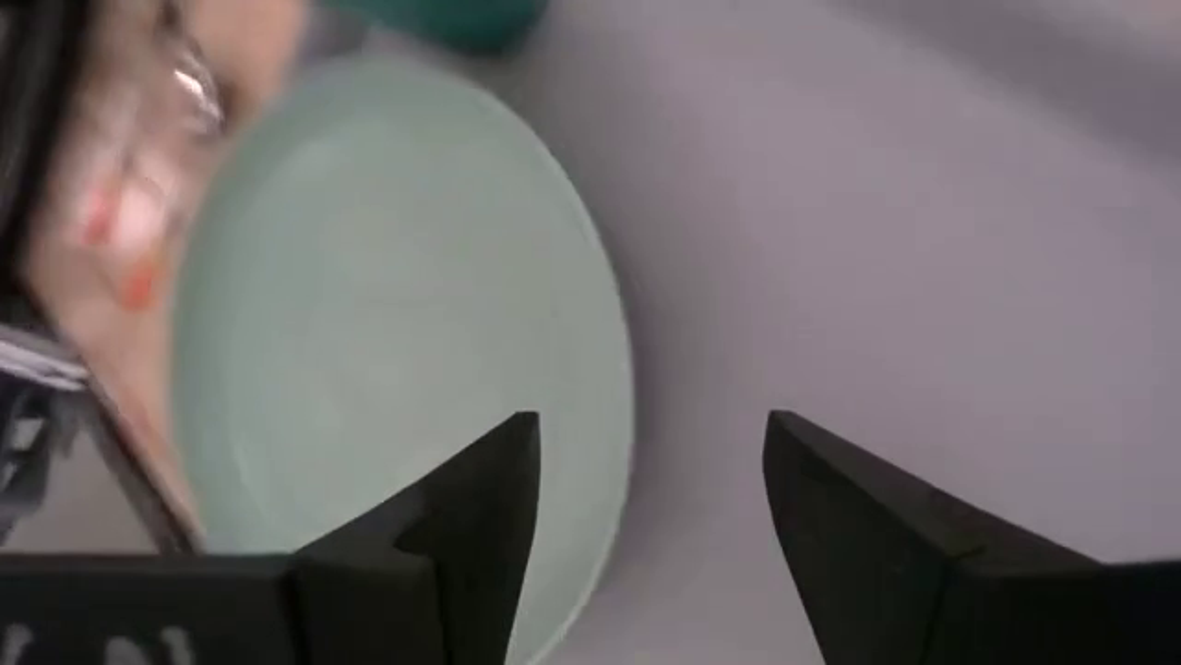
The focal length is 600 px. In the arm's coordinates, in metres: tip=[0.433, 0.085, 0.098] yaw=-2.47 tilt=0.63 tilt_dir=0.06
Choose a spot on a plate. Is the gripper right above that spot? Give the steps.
Plate: pixel (399, 313)
Spot straight below the gripper: (789, 391)
Offset right in the picture ≈ -0.165 m
Offset up in the picture ≈ 0.027 m
Picture right, in the arm's axes = (cos(yaw), sin(yaw)) = (cos(-2.47), sin(-2.47)) = (-0.783, -0.622)
Picture up, in the arm's axes = (-sin(yaw), cos(yaw)) = (0.622, -0.783)
Move = offset right × picture right + offset up × picture up = -0.165 × (-0.783, -0.622) + 0.027 × (0.622, -0.783) = (0.146, 0.081) m
New position = tip + move = (0.433, 0.085) + (0.146, 0.081) = (0.579, 0.166) m
Length of the move = √(0.146² + 0.081²) = 0.167 m
Lined up (within 0.02 m)? 0.167 ≥ 0.02, so no
